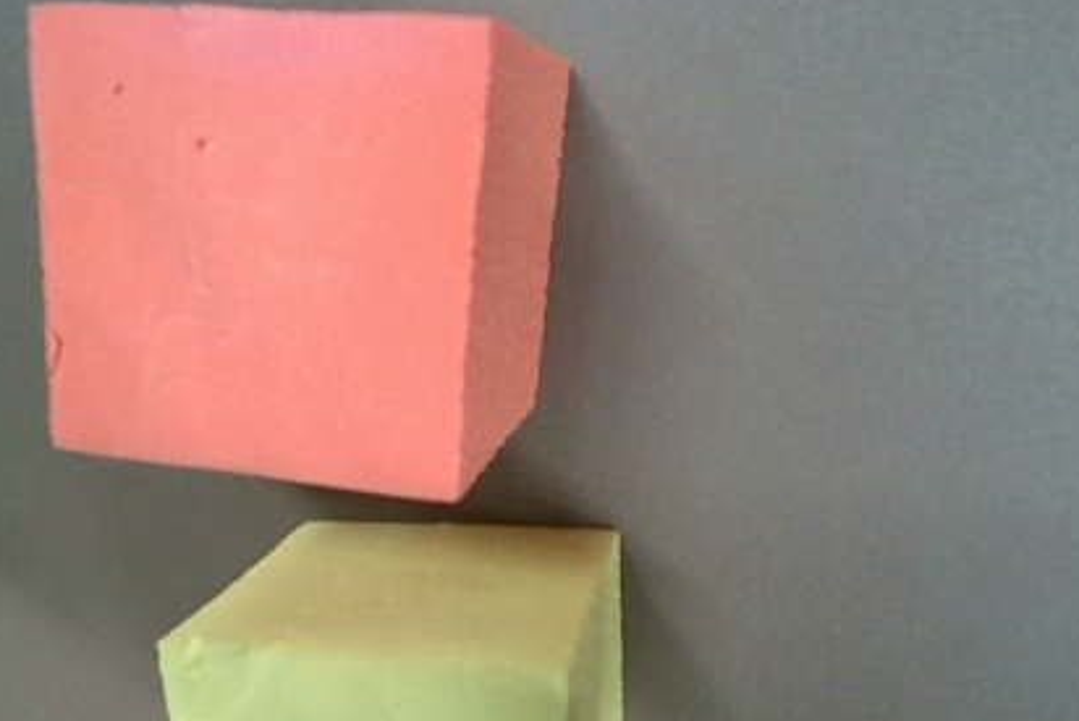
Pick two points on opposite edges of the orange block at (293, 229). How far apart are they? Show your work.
Actual span: about 5.8 cm
Edge pixels: (284, 478), (301, 11)
Span in pixels = sqrt((301 - 284)^2 + (478 - 11)^2) = 467 px
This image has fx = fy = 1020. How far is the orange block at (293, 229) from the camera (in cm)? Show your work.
Depth = focal length * actual span / span in pixels = 1020 * 5.8 / 467 = 12.7 cm
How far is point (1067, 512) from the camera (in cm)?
16.9
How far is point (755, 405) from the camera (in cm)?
17.7
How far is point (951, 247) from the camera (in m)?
0.162
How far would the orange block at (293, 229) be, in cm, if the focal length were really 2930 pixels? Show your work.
Depth = focal length * actual span / span in pixels = 2930 * 5.8 / 467 = 36.4 cm
